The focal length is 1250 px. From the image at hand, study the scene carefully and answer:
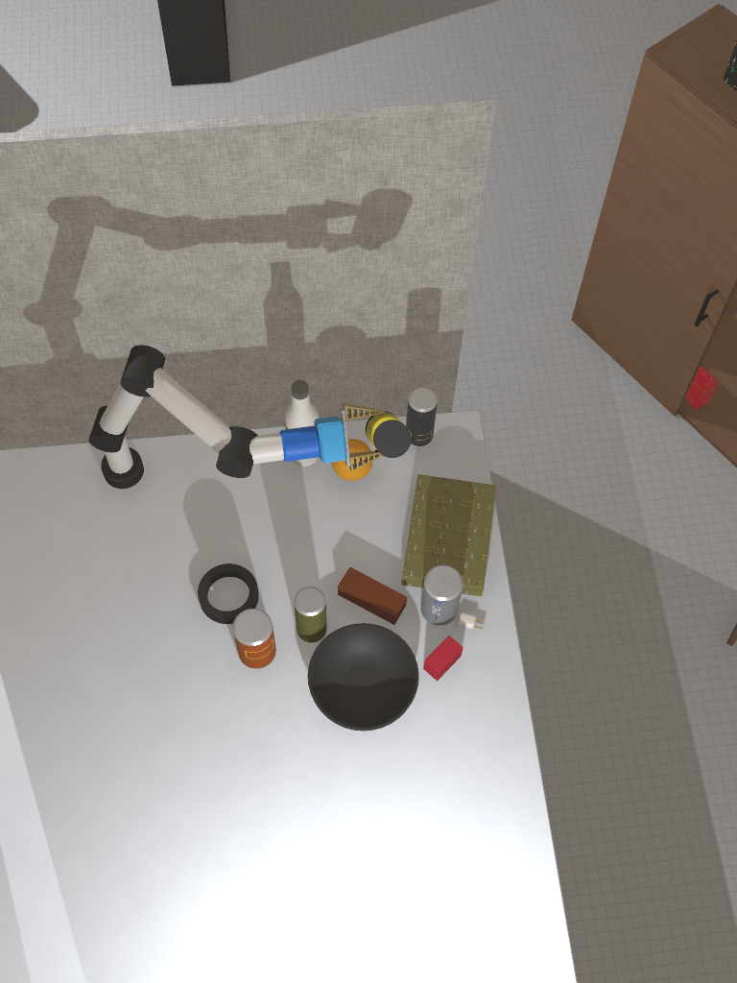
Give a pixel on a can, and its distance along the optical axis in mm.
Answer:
(441, 594), 2089 mm

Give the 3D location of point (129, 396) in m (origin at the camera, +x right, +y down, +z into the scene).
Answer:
(-0.389, -0.154, 2.023)

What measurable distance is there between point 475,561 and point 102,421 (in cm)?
69.5

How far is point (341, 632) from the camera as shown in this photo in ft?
6.983

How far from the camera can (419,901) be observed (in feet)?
6.492

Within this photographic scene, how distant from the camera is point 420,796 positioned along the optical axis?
2056 millimetres

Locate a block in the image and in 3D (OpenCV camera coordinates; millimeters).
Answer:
(371,595), at (6, 182, 2175)

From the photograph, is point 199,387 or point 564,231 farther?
point 564,231

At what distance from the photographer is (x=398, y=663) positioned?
2138 millimetres

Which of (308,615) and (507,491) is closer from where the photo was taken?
(308,615)

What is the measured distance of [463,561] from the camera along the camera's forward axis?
2.207 metres

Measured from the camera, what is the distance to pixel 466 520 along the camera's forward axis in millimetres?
2243

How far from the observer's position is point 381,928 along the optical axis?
1959 millimetres

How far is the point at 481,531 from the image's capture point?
2234 millimetres

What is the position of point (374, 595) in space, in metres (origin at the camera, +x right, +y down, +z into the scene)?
(0.011, 0.182, 2.175)

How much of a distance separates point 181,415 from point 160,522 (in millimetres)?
372

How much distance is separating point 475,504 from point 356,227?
1.789ft

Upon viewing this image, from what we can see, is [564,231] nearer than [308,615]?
No

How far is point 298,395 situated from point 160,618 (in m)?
0.464
